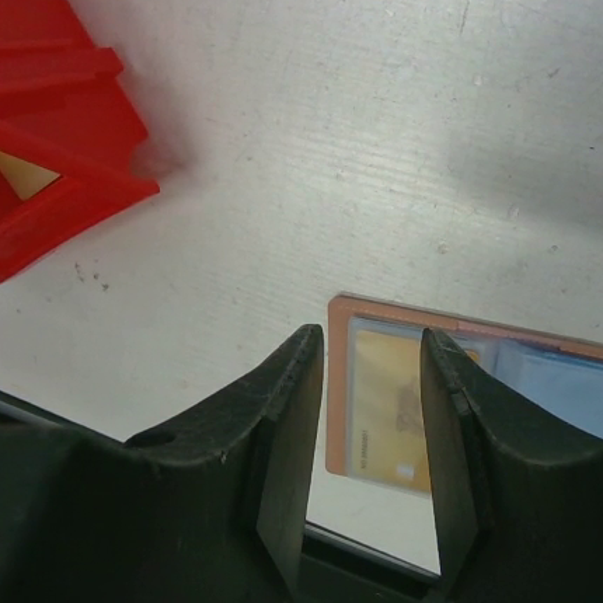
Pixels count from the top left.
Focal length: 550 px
What is the lateral distance, with direction, from the gripper tips to the red plastic bin @ [39, 131] in m? Return JSON. Count left as positive.
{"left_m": 0.116}
How far must the end effector move forward until its tips are level with the red plastic bin @ [39, 131] in m? Return JSON.
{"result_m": 0.078}
